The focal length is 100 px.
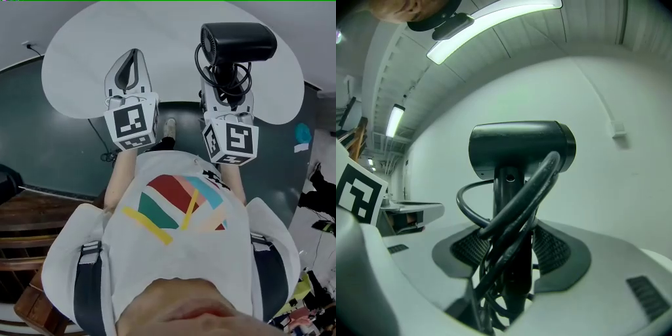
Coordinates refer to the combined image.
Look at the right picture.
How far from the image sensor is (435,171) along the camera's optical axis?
3.688 ft

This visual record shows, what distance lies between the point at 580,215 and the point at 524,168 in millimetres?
549

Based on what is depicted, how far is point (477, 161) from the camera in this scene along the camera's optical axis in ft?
0.349

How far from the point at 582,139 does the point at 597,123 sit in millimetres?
151

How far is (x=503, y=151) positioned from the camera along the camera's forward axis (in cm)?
10.0

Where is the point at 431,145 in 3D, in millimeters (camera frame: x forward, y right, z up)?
(1288, -1087, 338)

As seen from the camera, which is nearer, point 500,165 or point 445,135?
point 500,165

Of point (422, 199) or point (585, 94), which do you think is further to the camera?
point (422, 199)

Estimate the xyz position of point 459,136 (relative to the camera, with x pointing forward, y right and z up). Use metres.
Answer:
(0.959, -0.461, 0.322)

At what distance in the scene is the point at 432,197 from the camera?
3.618ft

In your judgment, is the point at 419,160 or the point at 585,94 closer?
the point at 585,94

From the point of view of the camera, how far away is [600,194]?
1.238ft

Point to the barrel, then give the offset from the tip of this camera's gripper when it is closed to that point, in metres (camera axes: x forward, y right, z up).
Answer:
(521, 147), offset (-0.009, 0.019, 0.074)

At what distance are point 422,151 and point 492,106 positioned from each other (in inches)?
57.44

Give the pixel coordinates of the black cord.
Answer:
(525,197)

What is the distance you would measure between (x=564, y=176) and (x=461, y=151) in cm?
88.8

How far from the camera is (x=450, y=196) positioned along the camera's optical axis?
3.019ft

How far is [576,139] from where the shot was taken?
0.473 meters

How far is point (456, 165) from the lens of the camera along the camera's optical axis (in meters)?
0.929
